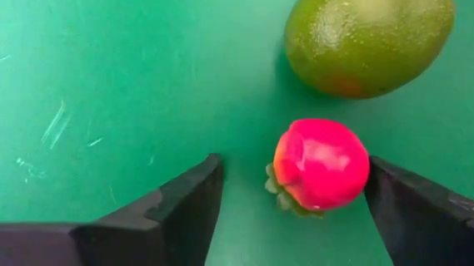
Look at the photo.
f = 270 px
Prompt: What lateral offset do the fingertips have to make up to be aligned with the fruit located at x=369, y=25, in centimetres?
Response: Right 1.6 cm.

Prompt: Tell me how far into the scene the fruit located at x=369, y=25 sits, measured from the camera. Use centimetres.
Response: Approx. 6.9 cm.

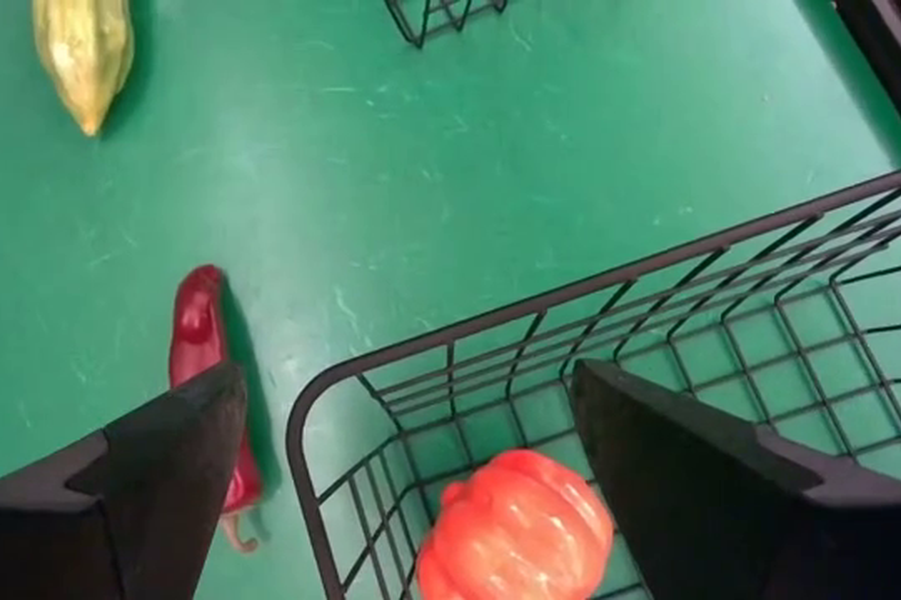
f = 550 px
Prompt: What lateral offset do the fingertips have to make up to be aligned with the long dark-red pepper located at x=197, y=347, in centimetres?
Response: Left 9.4 cm.

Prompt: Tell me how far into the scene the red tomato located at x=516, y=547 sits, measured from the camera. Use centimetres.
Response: Approx. 19.6 cm.

